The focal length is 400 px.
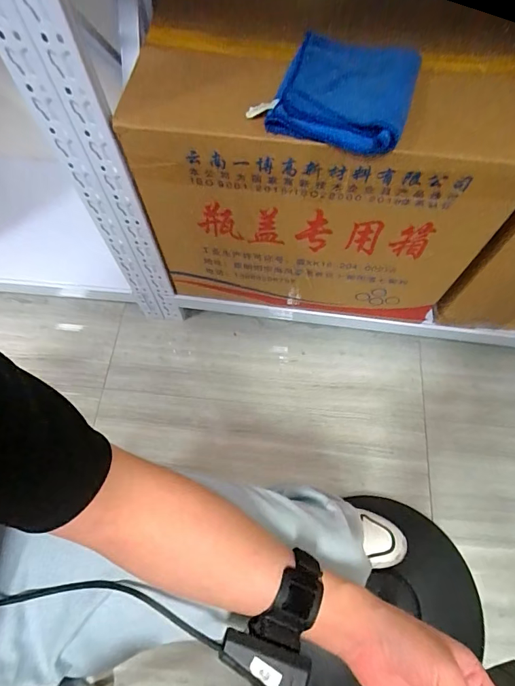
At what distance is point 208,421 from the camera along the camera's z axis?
0.991 metres

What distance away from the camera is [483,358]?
1027mm

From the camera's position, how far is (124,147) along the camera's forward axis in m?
0.580

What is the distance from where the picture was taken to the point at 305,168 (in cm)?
55.0

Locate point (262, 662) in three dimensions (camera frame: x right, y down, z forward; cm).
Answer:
(0.4, 24.3, 30.1)

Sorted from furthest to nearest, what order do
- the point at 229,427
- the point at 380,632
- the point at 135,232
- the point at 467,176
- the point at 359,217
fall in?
1. the point at 229,427
2. the point at 135,232
3. the point at 359,217
4. the point at 467,176
5. the point at 380,632

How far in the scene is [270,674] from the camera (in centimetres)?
29.8

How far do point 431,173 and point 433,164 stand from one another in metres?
0.014

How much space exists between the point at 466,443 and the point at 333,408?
1.069 ft

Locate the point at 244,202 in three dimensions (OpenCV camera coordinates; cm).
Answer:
(-2.0, -22.3, 62.9)

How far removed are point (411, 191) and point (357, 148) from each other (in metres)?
0.107

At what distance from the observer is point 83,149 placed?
59.5 cm

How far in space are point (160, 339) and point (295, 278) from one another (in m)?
0.451

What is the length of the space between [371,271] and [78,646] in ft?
2.251

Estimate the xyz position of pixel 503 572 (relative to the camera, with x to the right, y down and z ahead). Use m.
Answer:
(0.535, 0.499, 0.862)

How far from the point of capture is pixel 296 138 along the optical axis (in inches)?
20.41

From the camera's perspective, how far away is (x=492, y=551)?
2.861 feet

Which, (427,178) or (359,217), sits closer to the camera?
(427,178)

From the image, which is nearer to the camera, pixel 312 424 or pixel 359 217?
pixel 359 217

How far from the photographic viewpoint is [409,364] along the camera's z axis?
3.376 feet

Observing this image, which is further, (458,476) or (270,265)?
(458,476)

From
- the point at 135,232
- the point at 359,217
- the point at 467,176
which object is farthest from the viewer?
the point at 135,232

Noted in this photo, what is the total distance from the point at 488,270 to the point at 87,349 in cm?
96.8
